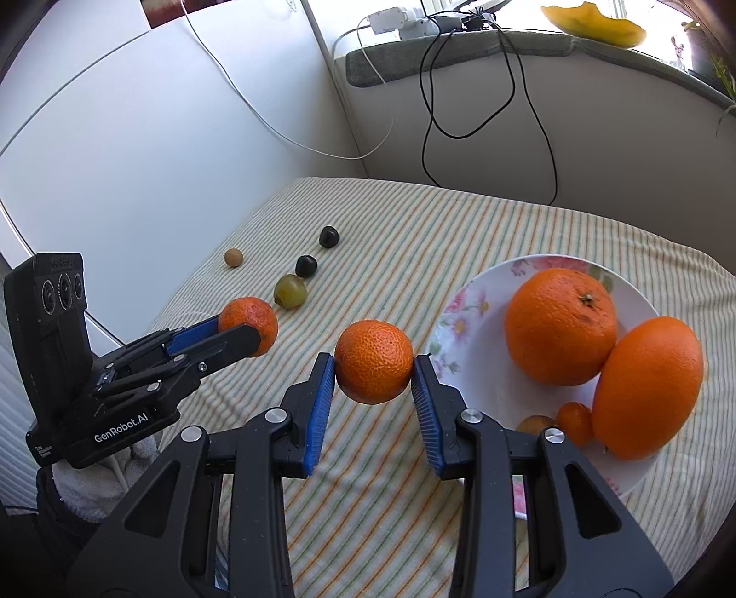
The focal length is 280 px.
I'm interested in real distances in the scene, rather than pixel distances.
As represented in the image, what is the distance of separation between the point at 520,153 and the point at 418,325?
0.378 m

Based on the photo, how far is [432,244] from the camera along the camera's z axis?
0.887 feet

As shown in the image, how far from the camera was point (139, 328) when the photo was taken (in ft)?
1.093

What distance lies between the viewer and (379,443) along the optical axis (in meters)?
0.163

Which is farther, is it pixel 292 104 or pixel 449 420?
pixel 292 104

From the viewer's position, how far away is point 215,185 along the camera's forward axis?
0.381 metres

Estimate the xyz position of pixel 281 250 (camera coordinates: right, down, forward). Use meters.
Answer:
(-0.111, -0.051, 0.346)

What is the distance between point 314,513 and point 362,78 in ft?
2.043

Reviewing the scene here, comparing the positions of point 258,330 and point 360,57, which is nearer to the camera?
point 258,330

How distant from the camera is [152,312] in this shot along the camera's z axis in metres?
0.348

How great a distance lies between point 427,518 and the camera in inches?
4.78

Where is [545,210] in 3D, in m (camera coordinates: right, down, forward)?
(0.187, -0.085, 0.252)

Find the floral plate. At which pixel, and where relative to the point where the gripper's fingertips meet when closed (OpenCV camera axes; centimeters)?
[464, 299], offset (6.3, -3.1, 5.3)

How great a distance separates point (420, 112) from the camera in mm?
432

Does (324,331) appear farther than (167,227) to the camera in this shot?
No

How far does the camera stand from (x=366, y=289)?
0.258m

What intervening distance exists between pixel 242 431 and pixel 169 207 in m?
0.405

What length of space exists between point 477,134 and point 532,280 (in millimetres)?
379
